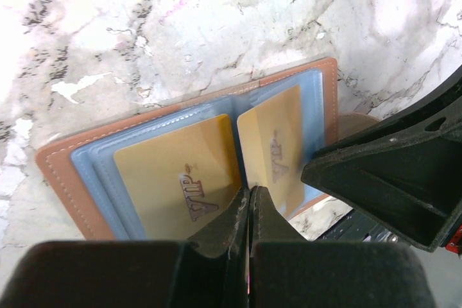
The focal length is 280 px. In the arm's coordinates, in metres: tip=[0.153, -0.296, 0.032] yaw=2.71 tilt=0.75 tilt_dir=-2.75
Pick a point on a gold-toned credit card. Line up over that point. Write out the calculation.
Gold-toned credit card: pixel (179, 167)
Where the gripper would land: (235, 178)
Offset right in the picture ≈ -0.036 m
Offset up in the picture ≈ 0.020 m
Picture right, in the arm's axes = (cos(yaw), sin(yaw)) = (cos(2.71), sin(2.71)) = (-0.908, 0.418)
Picture up, in the arm's axes = (-sin(yaw), cos(yaw)) = (-0.418, -0.908)
Move = offset right · picture right + offset up · picture up = -0.036 · (-0.908, 0.418) + 0.020 · (-0.418, -0.908) = (0.024, -0.033) m
New position = tip + move = (0.153, -0.296) + (0.024, -0.033) = (0.177, -0.329) m
Length of the move = √(0.024² + (-0.033)²) = 0.041 m
Already lined up (within 0.02 m)? 0.041 ≥ 0.02, so no
